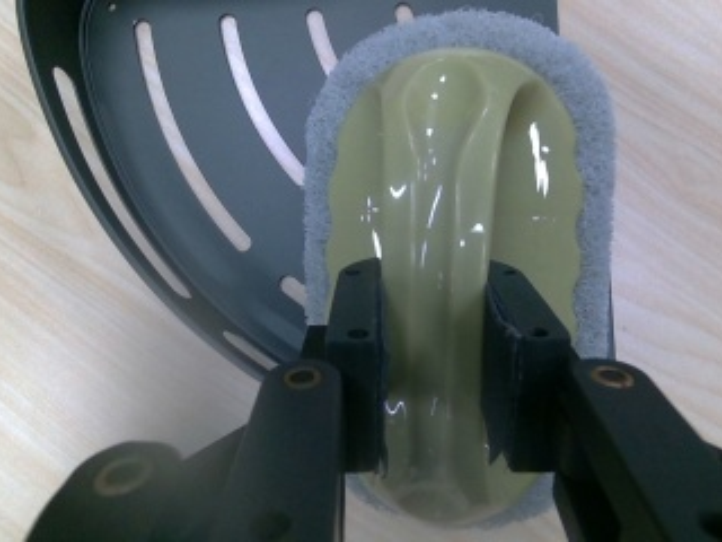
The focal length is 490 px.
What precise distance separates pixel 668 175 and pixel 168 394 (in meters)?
0.252

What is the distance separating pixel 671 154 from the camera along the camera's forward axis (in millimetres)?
217

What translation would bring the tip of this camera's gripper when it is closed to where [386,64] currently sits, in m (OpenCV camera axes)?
(-0.008, -0.057, 0.007)

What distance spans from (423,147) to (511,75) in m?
0.029

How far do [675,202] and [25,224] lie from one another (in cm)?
30.3

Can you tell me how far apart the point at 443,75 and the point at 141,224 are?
16.9 cm

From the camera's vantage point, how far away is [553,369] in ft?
0.247

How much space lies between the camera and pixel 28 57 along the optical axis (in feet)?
0.652

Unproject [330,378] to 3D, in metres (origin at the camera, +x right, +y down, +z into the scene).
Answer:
(-0.004, 0.016, 0.072)

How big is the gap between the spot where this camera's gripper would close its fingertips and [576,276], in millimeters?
38

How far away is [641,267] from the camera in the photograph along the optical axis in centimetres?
21.8

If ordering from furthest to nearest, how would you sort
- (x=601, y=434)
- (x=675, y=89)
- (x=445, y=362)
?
1. (x=675, y=89)
2. (x=445, y=362)
3. (x=601, y=434)

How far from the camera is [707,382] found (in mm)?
216

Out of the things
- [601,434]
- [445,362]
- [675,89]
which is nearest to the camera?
[601,434]

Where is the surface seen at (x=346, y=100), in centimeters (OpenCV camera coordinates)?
(-0.3, -4.2, 12.0)

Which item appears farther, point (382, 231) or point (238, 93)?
point (238, 93)

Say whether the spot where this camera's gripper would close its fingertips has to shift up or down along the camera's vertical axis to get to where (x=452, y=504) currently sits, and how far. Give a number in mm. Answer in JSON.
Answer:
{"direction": "down", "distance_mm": 40}

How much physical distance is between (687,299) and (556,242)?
0.484ft

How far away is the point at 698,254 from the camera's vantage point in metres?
0.217

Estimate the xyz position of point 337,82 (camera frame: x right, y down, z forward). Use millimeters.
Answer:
(-6, -47, 122)

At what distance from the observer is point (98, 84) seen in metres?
0.233

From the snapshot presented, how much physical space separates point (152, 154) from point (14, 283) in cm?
9.0

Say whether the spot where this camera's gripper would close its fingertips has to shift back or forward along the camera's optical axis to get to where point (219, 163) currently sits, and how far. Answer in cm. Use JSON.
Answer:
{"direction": "forward", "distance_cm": 11.8}

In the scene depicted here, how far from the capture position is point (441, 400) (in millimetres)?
94

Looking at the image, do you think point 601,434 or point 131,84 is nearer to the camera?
point 601,434

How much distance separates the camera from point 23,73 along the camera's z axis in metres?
0.236

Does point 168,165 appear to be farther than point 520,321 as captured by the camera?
Yes
